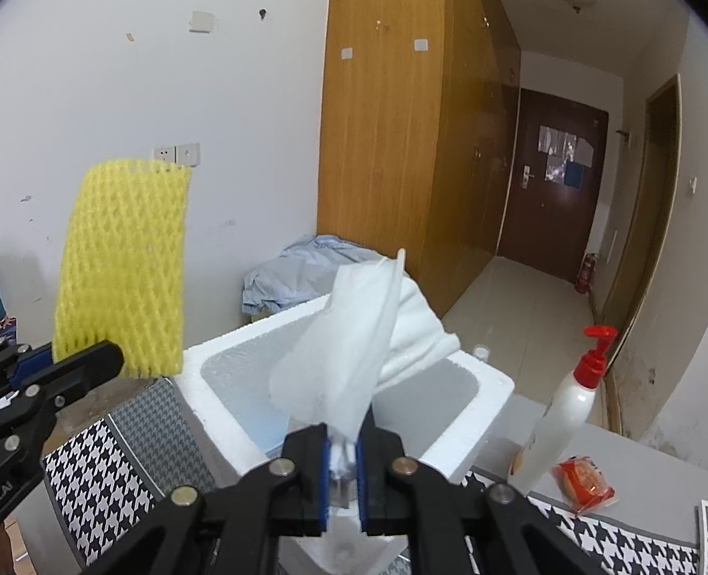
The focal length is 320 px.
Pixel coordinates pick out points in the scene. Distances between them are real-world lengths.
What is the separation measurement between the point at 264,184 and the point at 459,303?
5.540ft

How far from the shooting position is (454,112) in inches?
48.63

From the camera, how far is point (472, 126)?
1504 mm

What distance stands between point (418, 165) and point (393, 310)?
48.94 inches

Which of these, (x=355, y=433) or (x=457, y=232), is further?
(x=457, y=232)

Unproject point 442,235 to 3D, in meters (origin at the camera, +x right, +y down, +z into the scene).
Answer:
(0.440, -0.267, 1.540)

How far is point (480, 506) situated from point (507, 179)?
369.6cm

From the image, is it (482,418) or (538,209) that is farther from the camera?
(538,209)

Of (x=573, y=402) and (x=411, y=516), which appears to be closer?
(x=411, y=516)

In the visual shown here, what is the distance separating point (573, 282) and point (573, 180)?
1166 millimetres

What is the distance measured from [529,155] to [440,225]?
8.020 feet

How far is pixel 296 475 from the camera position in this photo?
7.2 centimetres

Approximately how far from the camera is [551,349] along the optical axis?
1.863m

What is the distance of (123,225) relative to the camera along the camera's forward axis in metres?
0.117

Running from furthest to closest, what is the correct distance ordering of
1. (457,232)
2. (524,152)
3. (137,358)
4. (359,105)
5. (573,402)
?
(524,152)
(457,232)
(359,105)
(573,402)
(137,358)

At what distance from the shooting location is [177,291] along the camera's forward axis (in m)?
0.133

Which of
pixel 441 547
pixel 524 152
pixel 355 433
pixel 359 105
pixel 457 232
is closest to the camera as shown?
pixel 441 547

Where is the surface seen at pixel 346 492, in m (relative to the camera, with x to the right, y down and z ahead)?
(-0.002, 0.072, 0.096)

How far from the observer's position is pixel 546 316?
227.3 cm

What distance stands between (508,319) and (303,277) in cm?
164.5

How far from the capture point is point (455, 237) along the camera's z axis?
1.765 meters

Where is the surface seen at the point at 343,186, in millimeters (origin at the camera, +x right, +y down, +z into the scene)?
(-47, -485, 1476)

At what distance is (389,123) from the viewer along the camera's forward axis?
1.232 m
